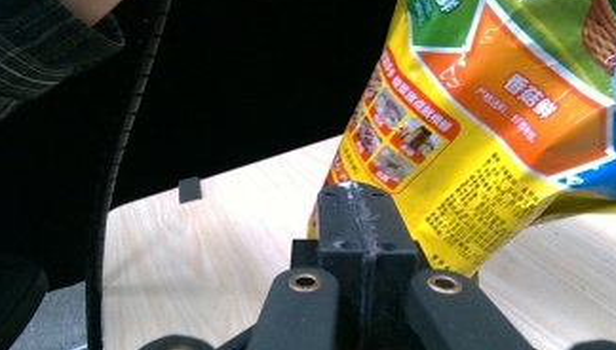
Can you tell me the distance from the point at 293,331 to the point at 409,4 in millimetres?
132

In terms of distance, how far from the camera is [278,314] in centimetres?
6.2

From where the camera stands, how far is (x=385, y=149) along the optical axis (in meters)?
0.168

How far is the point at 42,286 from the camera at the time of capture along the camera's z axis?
0.267m

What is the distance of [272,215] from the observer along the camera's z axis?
357 millimetres

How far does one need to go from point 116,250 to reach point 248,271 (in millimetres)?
125

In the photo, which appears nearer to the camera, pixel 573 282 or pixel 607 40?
pixel 607 40

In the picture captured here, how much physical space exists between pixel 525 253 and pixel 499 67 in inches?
7.15

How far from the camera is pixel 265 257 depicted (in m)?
0.307

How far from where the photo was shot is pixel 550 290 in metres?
0.245

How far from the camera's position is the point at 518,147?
14.2cm

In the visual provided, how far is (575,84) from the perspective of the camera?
0.129m

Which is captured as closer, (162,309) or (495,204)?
(495,204)

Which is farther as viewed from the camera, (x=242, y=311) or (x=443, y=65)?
(x=242, y=311)

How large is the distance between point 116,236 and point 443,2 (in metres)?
0.324

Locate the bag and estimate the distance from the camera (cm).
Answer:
(516, 109), 14.1 cm

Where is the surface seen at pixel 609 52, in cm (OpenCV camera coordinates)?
(9.1, -3.7, 12.4)

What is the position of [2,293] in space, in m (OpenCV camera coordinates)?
(-0.181, 0.070, 0.242)
